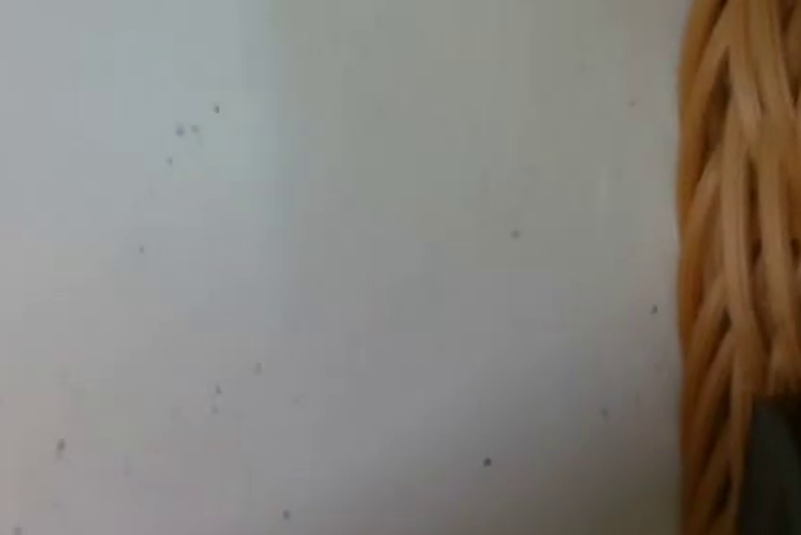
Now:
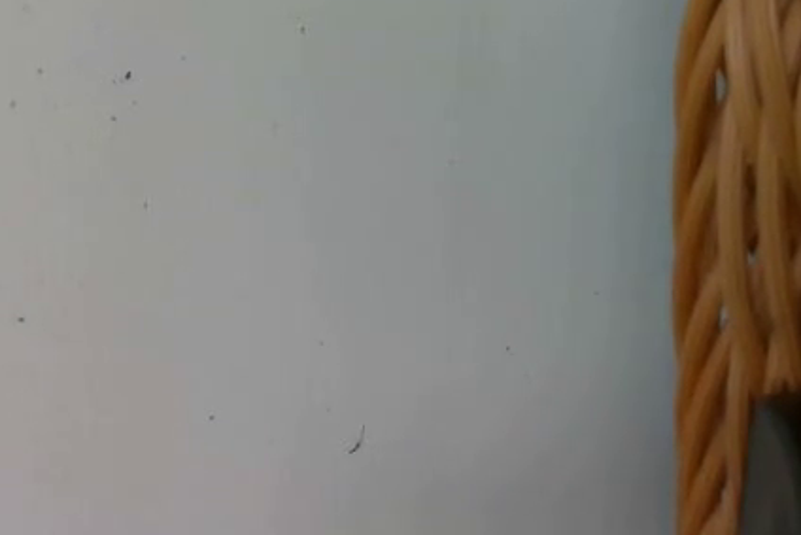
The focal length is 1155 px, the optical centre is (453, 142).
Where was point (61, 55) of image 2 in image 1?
out of view
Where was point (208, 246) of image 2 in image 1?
out of view
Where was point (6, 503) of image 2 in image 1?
out of view
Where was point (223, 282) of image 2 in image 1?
out of view
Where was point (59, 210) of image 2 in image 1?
out of view
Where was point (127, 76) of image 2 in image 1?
out of view
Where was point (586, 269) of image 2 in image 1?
out of view
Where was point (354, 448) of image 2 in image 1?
out of view
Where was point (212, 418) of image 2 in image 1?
out of view
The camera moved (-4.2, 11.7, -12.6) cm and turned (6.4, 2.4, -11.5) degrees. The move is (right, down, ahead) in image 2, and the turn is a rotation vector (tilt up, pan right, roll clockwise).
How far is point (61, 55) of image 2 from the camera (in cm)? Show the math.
In image 1: out of view, so can't triangulate
Depth by eye ≈ 19.2 cm
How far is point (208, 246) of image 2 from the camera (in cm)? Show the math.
In image 1: out of view, so can't triangulate
Depth by eye ≈ 21.1 cm
